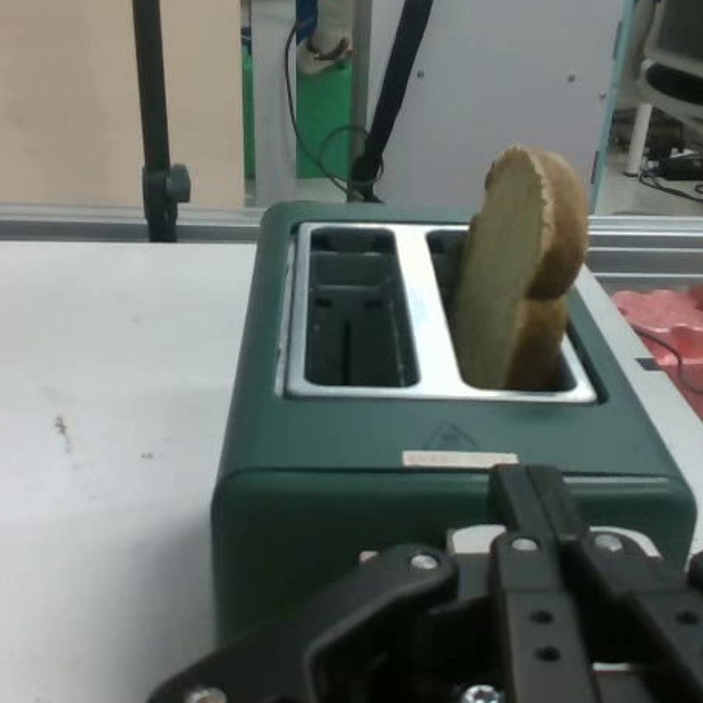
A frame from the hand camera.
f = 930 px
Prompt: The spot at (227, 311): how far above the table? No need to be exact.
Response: 0.00 m

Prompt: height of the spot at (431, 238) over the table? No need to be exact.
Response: 0.16 m

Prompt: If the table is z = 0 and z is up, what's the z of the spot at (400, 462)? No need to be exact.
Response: 0.16 m

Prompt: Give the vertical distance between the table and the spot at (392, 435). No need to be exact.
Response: 0.16 m

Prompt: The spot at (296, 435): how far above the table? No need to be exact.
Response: 0.16 m

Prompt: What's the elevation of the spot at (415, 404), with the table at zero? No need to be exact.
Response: 0.16 m

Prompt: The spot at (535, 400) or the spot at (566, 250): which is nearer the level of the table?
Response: the spot at (535, 400)

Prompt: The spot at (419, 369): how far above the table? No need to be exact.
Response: 0.16 m

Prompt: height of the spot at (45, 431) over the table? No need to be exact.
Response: 0.00 m

